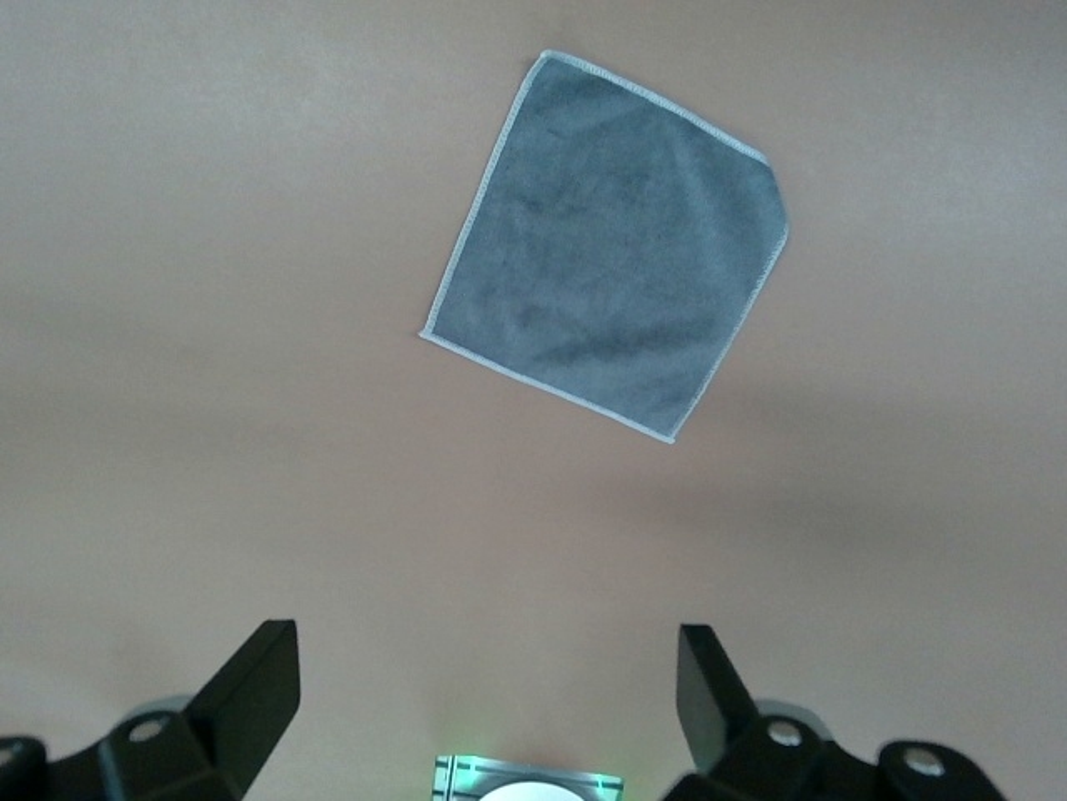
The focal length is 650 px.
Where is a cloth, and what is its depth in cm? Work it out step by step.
Location: (624, 232)
Edge pixels: (552, 391), (678, 108)
Size in pixels = √((678 - 552)² + (391 - 108)²) = 310 px
True size ≈ 24.0 cm
Depth = focal length · true size / size in pixels = 650 · 24.0 / 310 = 50.3 cm
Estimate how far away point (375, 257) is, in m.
0.518
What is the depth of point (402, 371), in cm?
54.3
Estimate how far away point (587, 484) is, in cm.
56.8
